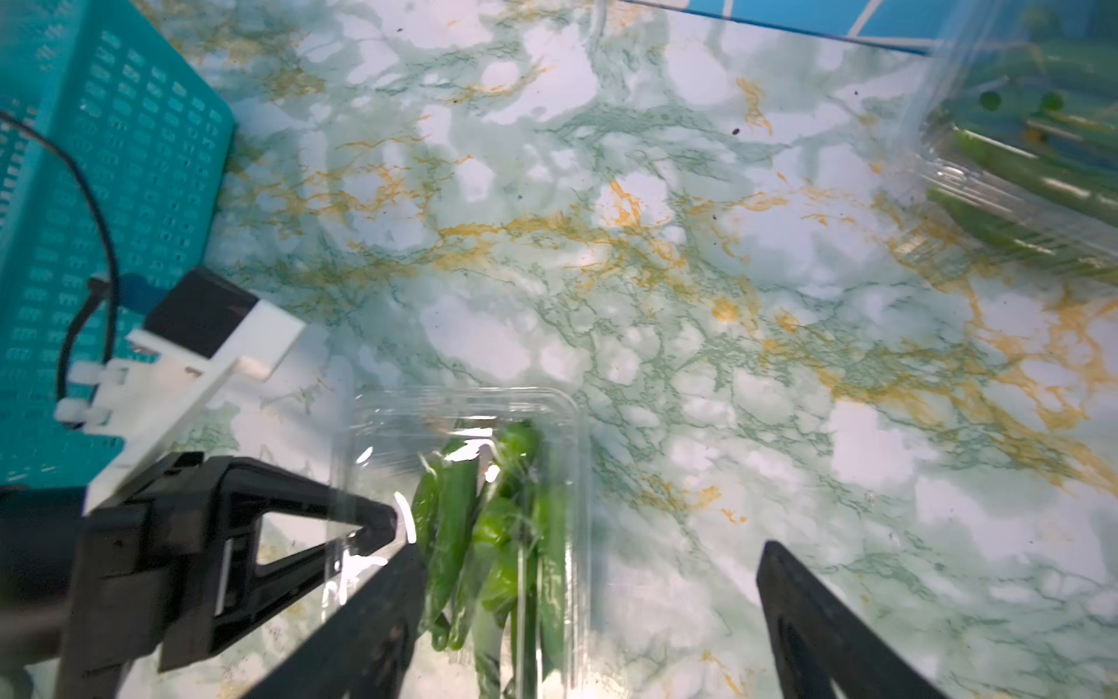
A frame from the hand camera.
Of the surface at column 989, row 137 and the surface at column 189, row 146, the surface at column 189, row 146 is lower.
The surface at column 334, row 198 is 0 cm above the tabletop.
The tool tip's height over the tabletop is 14 cm.
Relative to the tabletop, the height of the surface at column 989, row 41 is 5 cm.
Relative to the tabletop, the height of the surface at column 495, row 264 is 0 cm.
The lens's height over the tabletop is 24 cm.
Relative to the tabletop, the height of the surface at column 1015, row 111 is 5 cm.
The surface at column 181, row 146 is 3 cm above the tabletop.
